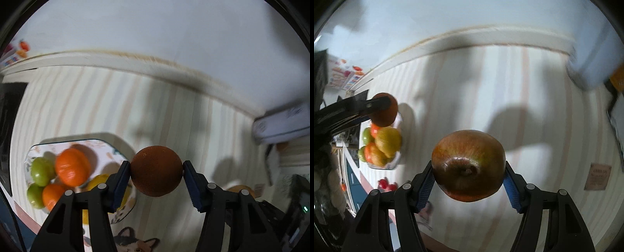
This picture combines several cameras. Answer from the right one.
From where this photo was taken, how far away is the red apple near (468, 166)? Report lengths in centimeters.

about 8.2 cm

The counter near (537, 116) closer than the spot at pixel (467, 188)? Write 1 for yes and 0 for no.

0

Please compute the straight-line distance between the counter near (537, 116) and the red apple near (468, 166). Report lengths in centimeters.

about 14.3 cm

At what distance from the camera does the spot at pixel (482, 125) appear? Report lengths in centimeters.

about 19.5 cm

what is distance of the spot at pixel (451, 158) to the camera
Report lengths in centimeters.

about 8.6 cm

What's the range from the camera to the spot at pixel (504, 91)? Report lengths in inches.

about 7.3 in

